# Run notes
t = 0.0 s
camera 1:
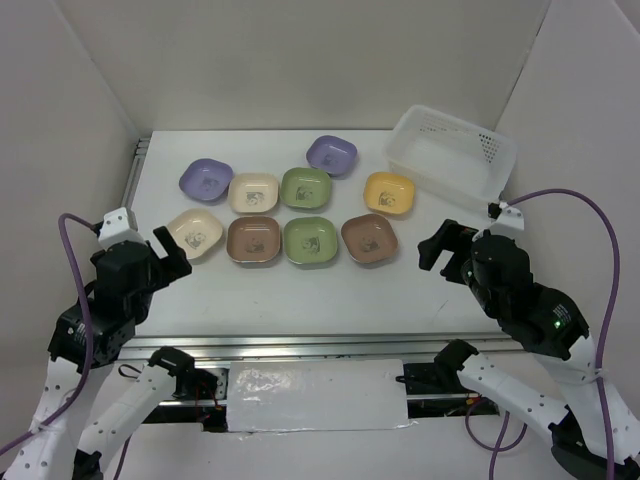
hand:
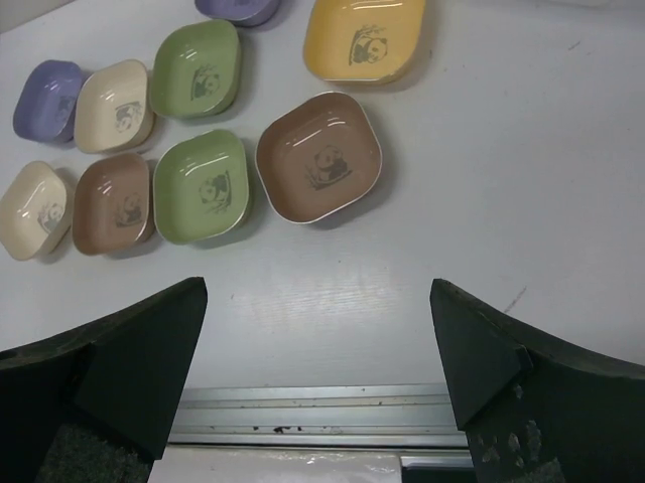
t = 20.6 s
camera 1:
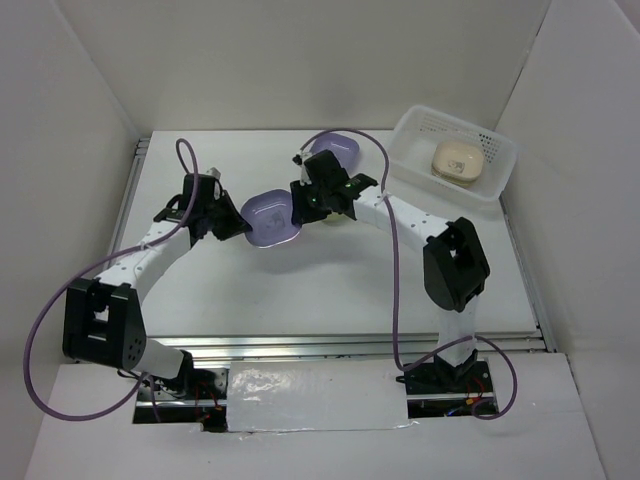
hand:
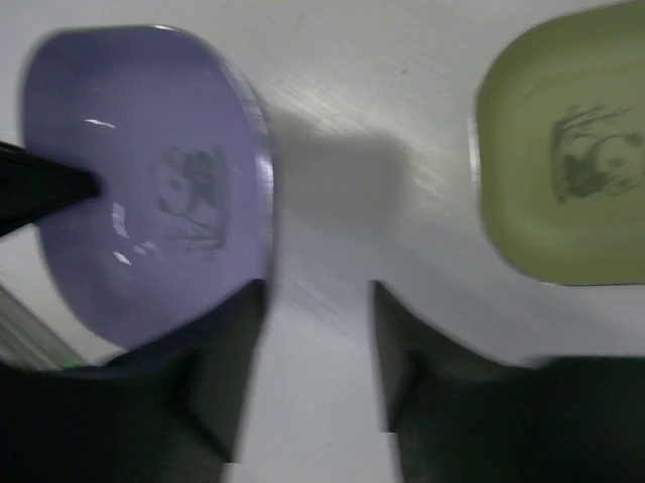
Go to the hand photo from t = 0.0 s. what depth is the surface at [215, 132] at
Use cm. 52.0
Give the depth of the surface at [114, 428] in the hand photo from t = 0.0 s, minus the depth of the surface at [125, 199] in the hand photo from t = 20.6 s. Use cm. -12.2
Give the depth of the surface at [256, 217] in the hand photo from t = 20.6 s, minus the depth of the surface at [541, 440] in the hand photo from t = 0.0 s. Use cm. 10.9
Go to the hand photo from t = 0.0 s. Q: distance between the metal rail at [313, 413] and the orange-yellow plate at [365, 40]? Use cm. 45.1
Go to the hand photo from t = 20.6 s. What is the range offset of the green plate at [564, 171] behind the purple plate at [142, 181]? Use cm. 3.6
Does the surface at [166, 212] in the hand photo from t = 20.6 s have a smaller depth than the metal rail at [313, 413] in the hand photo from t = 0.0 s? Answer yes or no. yes
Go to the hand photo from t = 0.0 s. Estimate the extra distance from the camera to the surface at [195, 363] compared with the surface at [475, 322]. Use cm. 38.8
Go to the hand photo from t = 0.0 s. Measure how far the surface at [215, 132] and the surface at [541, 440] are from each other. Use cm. 51.9
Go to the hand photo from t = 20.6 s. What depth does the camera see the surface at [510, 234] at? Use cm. 25.4
